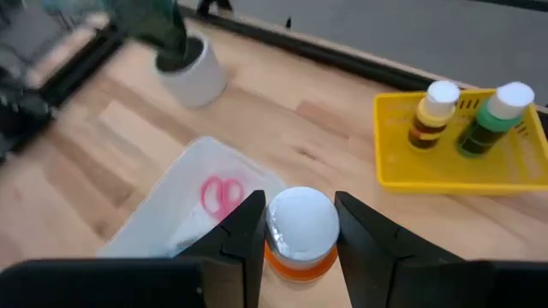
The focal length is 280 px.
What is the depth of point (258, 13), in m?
1.875
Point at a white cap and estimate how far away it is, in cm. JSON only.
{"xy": [512, 97], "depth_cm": 24.2}
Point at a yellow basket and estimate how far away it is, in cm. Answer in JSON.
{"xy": [437, 171], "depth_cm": 32.6}
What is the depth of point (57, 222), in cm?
42.4
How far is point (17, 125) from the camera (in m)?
0.498
